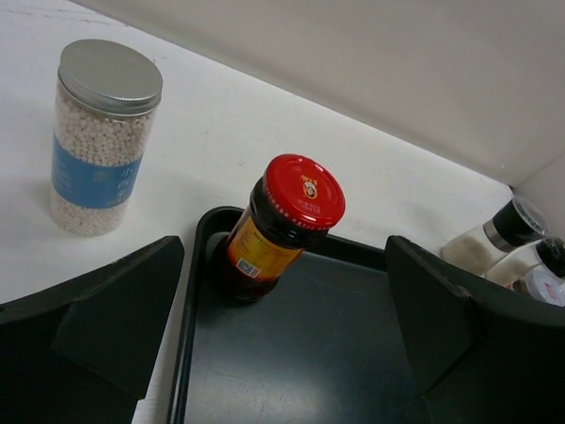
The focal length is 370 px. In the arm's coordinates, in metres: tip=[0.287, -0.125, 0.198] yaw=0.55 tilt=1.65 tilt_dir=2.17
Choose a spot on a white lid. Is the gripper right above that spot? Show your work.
White lid: at (543, 288)
Going straight down, the gripper lands at: (172, 373)
Gap right in the picture ≈ 0.391 m
Gap up in the picture ≈ 0.142 m
Picture right, in the arm's axes = (cos(yaw), sin(yaw)) = (cos(0.55), sin(0.55)) = (0.853, 0.523)
Picture up, in the arm's axes = (-sin(yaw), cos(yaw)) = (-0.523, 0.853)
Move = gap right × picture right + gap up × picture up = 0.391 × (0.853, 0.523) + 0.142 × (-0.523, 0.853) = (0.259, 0.326) m
Goal = tip + move = (0.287, -0.125) + (0.259, 0.326) = (0.546, 0.201) m
Distance to move = √(0.259² + 0.326²) = 0.416 m
Lined up (within 0.02 m)? 0.416 ≥ 0.02, so no
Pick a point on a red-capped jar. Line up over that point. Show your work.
Red-capped jar: at (297, 200)
Going straight down, the gripper lands at: (172, 373)
Gap right in the picture ≈ 0.035 m
Gap up in the picture ≈ 0.085 m
Picture right, in the arm's axes = (cos(yaw), sin(yaw)) = (cos(0.55), sin(0.55)) = (0.853, 0.523)
Picture up, in the arm's axes = (-sin(yaw), cos(yaw)) = (-0.523, 0.853)
Move = gap right × picture right + gap up × picture up = 0.035 × (0.853, 0.523) + 0.085 × (-0.523, 0.853) = (-0.015, 0.091) m
Goal = tip + move = (0.287, -0.125) + (-0.015, 0.091) = (0.272, -0.034) m
Distance to move = √((-0.015)² + 0.091²) = 0.092 m
Lined up before moving (within 0.02 m)? 0.092 ≥ 0.02, so no
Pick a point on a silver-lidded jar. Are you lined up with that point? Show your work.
Silver-lidded jar: at (109, 86)
Going straight down, the gripper lands at: (172, 373)
Gap right in the picture ≈ -0.098 m
Gap up in the picture ≈ 0.105 m
Picture right, in the arm's axes = (cos(yaw), sin(yaw)) = (cos(0.55), sin(0.55)) = (0.853, 0.523)
Picture up, in the arm's axes = (-sin(yaw), cos(yaw)) = (-0.523, 0.853)
Move = gap right × picture right + gap up × picture up = -0.098 × (0.853, 0.523) + 0.105 × (-0.523, 0.853) = (-0.139, 0.038) m
Goal = tip + move = (0.287, -0.125) + (-0.139, 0.038) = (0.148, -0.087) m
Distance to move = √((-0.139)² + 0.038²) = 0.144 m
Lined up (within 0.02 m)? 0.144 ≥ 0.02, so no
